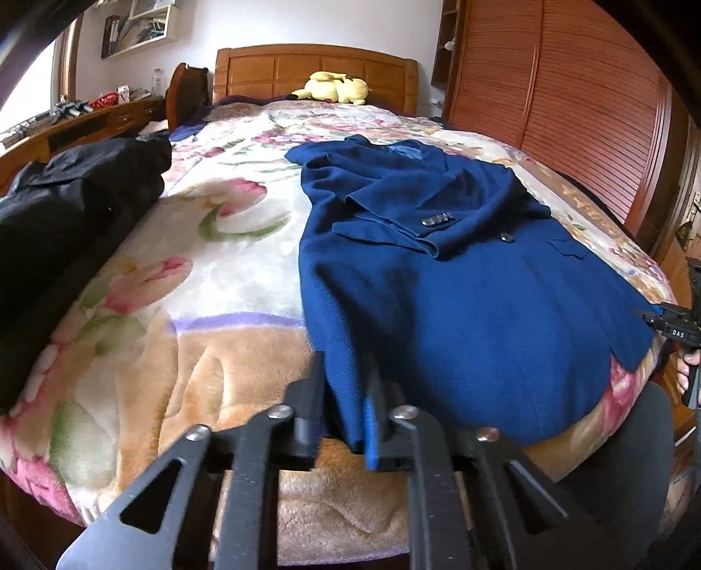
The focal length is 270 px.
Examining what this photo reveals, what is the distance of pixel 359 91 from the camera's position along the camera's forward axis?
1.29m

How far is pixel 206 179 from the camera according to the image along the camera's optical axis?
36.7cm

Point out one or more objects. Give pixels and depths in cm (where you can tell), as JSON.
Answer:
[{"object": "blue blazer", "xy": [459, 272], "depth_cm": 21.6}, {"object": "yellow plush toy", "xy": [334, 87], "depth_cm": 126.0}, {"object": "floral blanket", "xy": [197, 281], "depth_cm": 18.4}, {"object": "slatted wooden wardrobe", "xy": [561, 108]}, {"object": "black garment", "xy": [73, 219]}, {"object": "wooden headboard", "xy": [316, 69], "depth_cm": 132.9}]

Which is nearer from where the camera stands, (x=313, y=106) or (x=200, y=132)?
(x=200, y=132)

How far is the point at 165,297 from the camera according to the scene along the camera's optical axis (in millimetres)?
166

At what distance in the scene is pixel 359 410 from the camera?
0.294 ft

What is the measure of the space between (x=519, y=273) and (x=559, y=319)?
67mm

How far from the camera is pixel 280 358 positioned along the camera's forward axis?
13.2cm

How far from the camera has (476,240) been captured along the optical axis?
26.6cm

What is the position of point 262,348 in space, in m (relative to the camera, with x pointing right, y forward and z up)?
(-0.042, 0.135, -0.028)

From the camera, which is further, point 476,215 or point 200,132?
point 200,132

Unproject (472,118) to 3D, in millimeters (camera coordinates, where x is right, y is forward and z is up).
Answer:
(765, 1222, 1051)

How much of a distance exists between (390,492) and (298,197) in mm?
326

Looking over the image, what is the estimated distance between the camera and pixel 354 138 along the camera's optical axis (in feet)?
1.62

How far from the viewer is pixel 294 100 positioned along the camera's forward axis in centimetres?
127.3

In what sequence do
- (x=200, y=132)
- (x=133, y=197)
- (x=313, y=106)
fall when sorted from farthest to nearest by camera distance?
(x=313, y=106)
(x=200, y=132)
(x=133, y=197)

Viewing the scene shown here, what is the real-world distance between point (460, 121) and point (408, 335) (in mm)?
1763

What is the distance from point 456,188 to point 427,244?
0.523 feet
